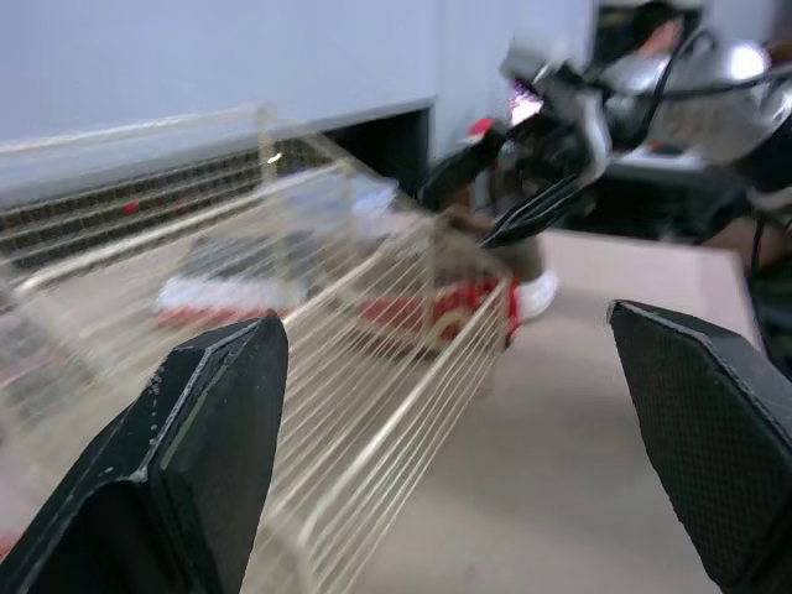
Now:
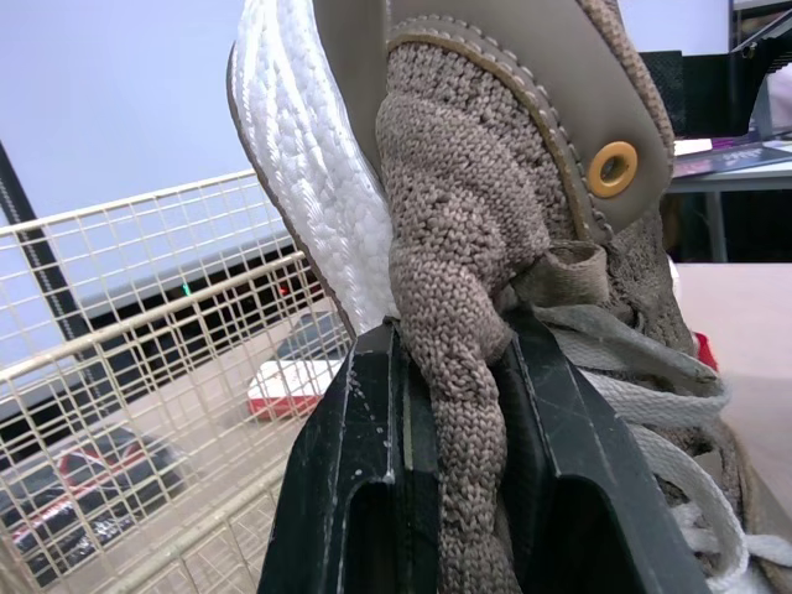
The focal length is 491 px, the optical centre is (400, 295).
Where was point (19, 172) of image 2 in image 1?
out of view
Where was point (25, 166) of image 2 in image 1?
out of view
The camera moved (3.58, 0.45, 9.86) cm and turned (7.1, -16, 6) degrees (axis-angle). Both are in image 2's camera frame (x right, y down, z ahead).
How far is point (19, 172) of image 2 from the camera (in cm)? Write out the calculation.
Same point in image 1: out of view, so can't triangulate
Estimated depth: about 51.4 cm
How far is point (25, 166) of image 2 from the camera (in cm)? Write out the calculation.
Same point in image 1: out of view, so can't triangulate
Estimated depth: about 51.8 cm
